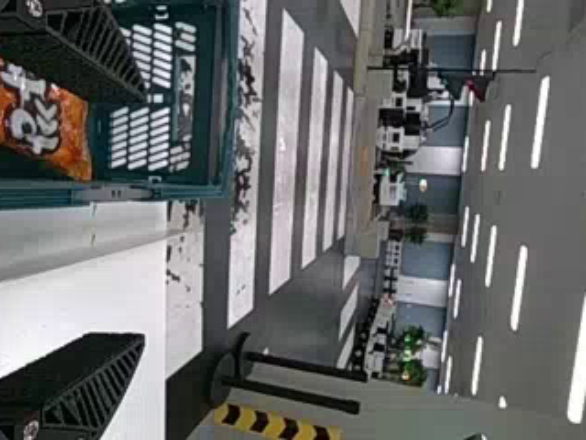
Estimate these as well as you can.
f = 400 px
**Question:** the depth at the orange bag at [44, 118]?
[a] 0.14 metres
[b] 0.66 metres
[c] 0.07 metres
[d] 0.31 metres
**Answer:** [d]

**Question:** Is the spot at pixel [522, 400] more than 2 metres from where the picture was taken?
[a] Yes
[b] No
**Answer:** [a]

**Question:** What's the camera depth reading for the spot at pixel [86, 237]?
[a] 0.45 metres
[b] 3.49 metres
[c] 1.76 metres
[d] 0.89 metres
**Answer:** [a]

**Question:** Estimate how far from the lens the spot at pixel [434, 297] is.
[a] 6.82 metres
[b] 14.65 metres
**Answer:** [b]

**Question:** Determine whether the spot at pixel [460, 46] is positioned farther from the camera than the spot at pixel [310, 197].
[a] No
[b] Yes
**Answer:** [b]

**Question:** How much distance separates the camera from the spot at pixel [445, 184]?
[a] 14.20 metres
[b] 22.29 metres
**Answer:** [a]

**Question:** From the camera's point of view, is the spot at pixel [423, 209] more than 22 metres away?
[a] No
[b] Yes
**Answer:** [a]

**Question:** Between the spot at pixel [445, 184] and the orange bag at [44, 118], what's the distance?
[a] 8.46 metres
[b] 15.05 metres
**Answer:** [b]

